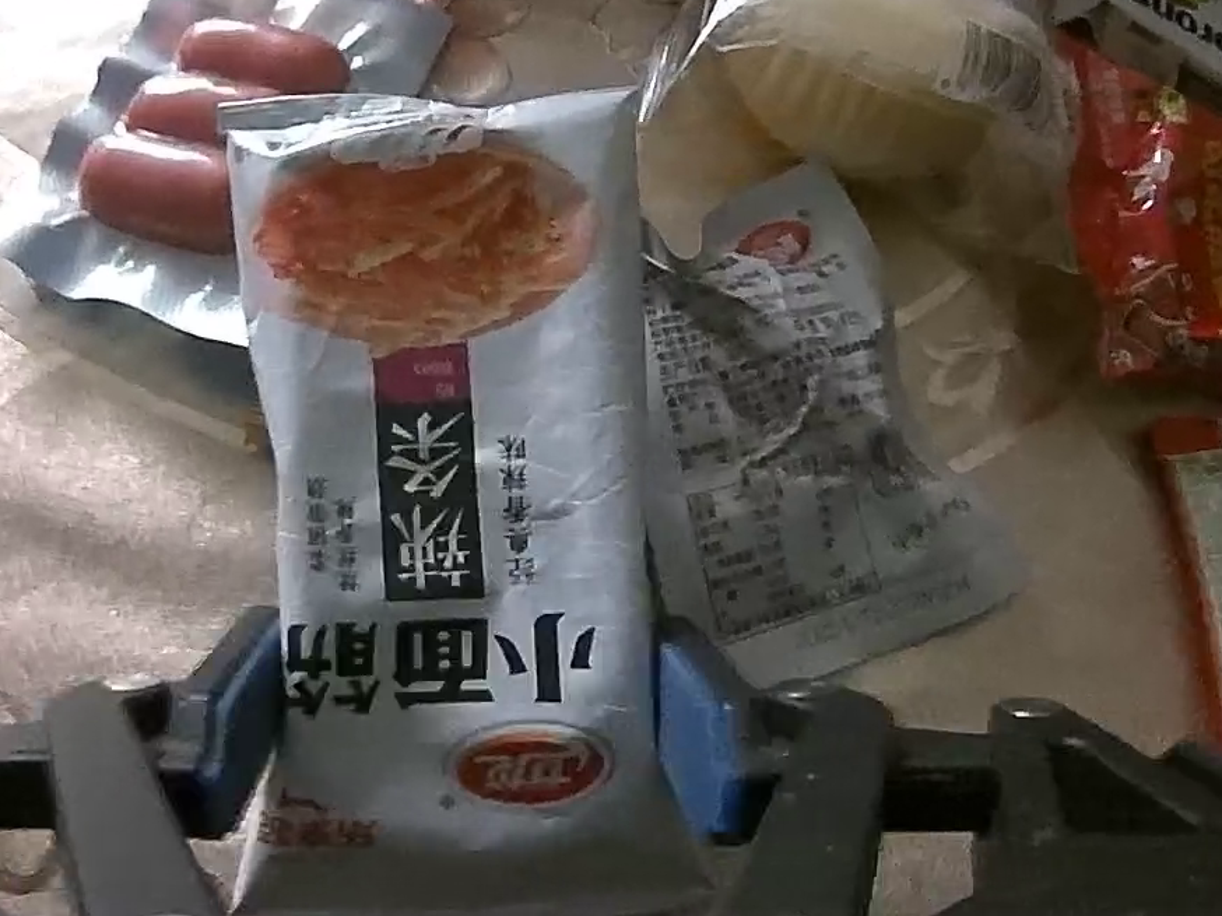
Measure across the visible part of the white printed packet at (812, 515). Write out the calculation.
Real span ≈ 7.4 cm
Opposite edges: (692, 260), (878, 653)
Apparent span = √((878 - 692)² + (653 - 260)²) = 435 px
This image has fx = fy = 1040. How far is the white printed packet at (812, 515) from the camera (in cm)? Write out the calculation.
Depth = focal length × real span / apparent span = 1040 × 7.4 / 435 = 17.7 cm
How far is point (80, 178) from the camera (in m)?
0.188
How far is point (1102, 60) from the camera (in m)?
0.179
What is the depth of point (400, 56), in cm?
20.7
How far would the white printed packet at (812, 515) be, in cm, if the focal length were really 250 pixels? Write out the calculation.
Depth = focal length × real span / apparent span = 250 × 7.4 / 435 = 4.3 cm
